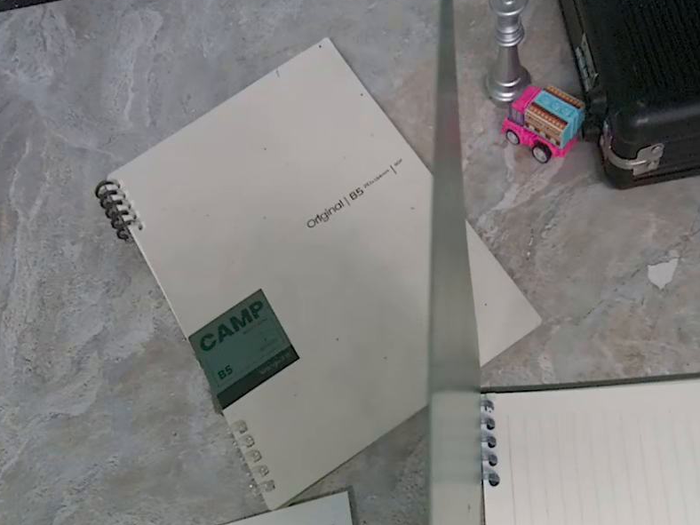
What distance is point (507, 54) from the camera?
0.393m

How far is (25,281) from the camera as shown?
1.483 ft

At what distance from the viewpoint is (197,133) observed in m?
0.468

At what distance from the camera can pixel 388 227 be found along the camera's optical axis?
15.53 inches

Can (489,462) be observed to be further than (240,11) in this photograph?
No

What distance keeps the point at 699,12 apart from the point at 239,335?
0.324 m

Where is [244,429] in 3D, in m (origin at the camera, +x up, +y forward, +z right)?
(-0.095, 0.358, -0.060)

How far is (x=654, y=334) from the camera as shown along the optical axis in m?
0.321

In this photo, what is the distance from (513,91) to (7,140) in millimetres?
384

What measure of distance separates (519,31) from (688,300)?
0.185 m

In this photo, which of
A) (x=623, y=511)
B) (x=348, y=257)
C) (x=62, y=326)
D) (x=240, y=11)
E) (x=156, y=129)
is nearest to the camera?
(x=623, y=511)

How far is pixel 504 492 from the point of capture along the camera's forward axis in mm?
303

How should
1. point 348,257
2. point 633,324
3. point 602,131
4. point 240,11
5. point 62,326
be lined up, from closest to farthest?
point 633,324 < point 602,131 < point 348,257 < point 62,326 < point 240,11

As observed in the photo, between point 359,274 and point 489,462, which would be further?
point 359,274

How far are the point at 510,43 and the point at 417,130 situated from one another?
0.264 ft

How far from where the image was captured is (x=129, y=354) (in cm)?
40.4

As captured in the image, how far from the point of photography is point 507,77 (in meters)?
0.405

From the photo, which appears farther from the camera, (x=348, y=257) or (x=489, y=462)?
(x=348, y=257)

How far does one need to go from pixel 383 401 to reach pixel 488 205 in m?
0.138

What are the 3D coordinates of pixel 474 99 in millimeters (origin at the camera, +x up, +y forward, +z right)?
(104, 430, 90)

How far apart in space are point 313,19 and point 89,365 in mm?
290

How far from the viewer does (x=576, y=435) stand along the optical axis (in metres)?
0.307

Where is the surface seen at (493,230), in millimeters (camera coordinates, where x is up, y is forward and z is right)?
(18, 377, 93)
